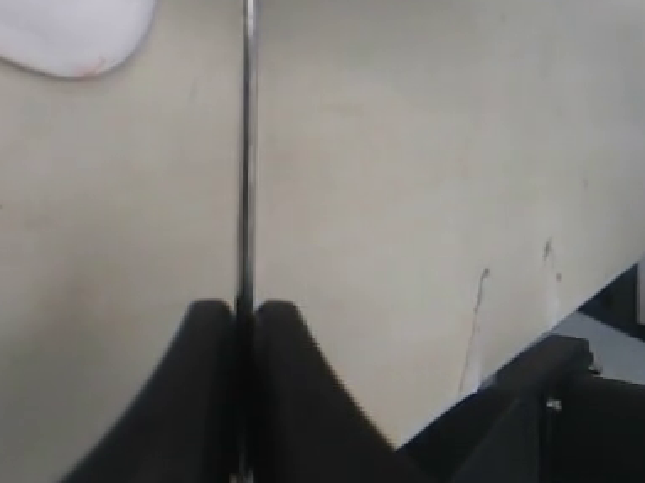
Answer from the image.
Operator: Length of the straight line joining pixel x=591, y=243 and pixel x=507, y=83? In mm, please.
Robot: 202
Operator: Find out if pixel x=458, y=458 is farther than 200 millimeters from the camera
Robot: yes
Operator: Find which of pixel x=507, y=83 and pixel x=591, y=243 lies farther from the camera.
Robot: pixel x=591, y=243
Operator: depth from camera for pixel x=469, y=226
In mm, please.
Robot: 450
Operator: please estimate depth for pixel x=452, y=350
In mm, please.
Robot: 440
Operator: Report the depth value at pixel x=448, y=396. In mm, please.
Robot: 439
